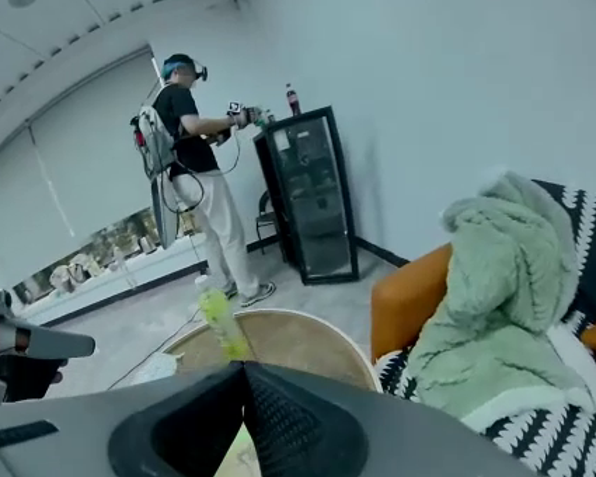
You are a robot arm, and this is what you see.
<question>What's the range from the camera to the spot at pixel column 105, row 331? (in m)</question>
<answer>I'd say 1.368 meters.</answer>
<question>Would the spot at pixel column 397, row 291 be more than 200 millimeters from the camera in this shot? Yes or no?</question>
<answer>Yes</answer>
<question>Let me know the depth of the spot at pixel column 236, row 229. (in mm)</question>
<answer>It's roughly 1238 millimeters from the lens.</answer>
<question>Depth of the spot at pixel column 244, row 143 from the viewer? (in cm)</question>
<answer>The camera is 199.5 centimeters from the spot at pixel column 244, row 143.</answer>
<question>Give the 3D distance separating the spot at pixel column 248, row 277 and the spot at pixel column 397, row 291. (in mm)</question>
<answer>1036 millimeters</answer>
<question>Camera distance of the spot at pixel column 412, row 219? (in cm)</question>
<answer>The spot at pixel column 412, row 219 sits about 118.0 centimeters away.</answer>
